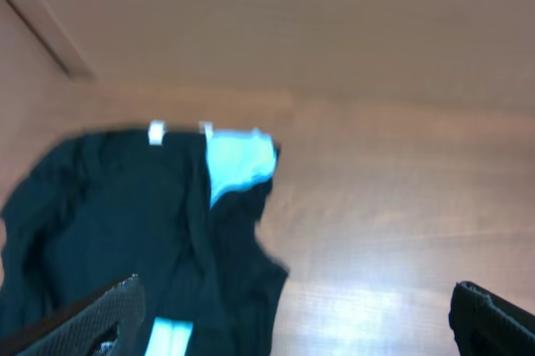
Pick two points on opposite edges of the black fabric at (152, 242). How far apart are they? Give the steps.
Physical size: about 36.7 cm
Edge pixels: (7, 230), (261, 251)
Apparent size = sqrt((261 - 7)^2 + (251 - 230)^2) = 255 px
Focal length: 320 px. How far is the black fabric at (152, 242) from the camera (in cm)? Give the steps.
Depth = focal length * physical size / apparent size = 320 * 36.7 / 255 = 46.1 cm
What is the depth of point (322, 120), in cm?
62.3
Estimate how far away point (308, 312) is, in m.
0.446
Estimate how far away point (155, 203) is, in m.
0.486
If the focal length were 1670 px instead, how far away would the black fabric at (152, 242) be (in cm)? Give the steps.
Depth = focal length * physical size / apparent size = 1670 * 36.7 / 255 = 240.3 cm
